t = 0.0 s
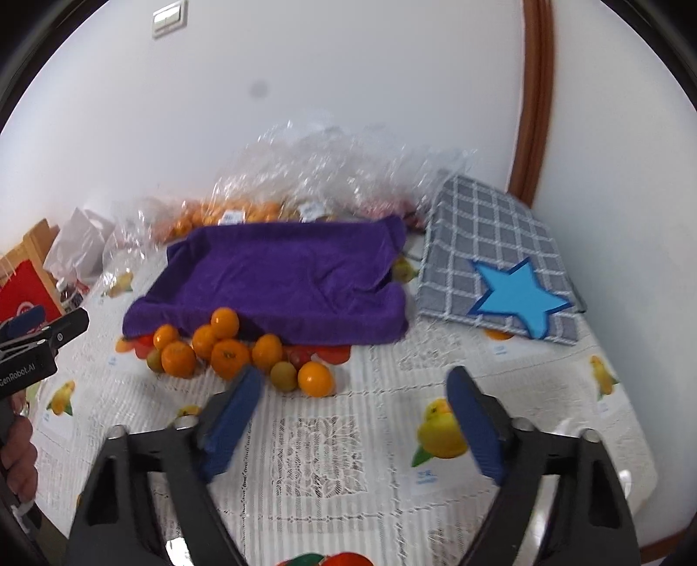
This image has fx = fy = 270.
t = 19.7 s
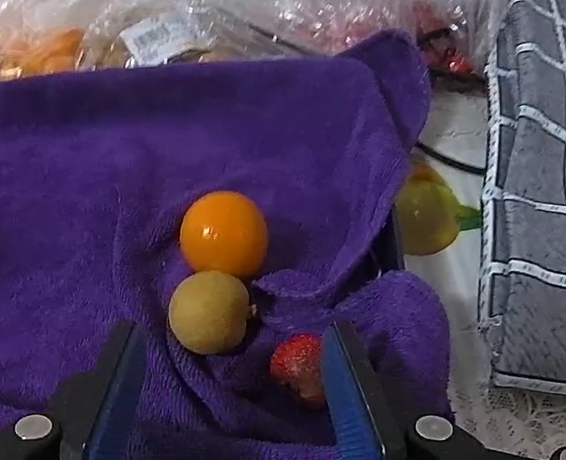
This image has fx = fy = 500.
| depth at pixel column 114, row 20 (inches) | 11.9 |
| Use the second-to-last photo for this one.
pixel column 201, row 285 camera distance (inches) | 14.0 |
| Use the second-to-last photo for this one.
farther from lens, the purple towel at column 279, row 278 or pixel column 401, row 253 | pixel column 401, row 253 |
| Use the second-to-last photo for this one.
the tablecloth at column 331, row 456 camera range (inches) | 7.8 |
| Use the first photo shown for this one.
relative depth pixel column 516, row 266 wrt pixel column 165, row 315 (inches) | 3.2 |
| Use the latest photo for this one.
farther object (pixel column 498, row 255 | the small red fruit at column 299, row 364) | pixel column 498, row 255 |
